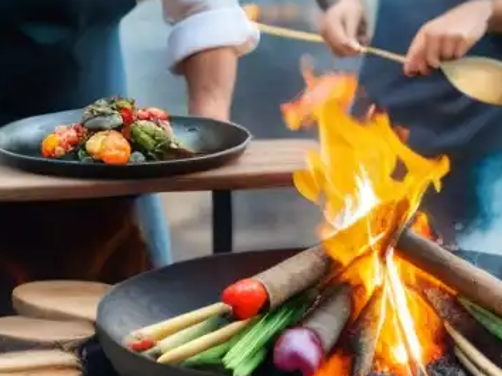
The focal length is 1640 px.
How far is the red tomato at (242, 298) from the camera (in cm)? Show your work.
Endpoints: (231, 312), (266, 287)
Physical size ≈ 8.0 cm
Size in pixels = √((266 - 231)² + (312 - 287)²) = 43 px
Distance = focal length × physical size / size in pixels = 1640 × 8.0 / 43 = 305.1 cm
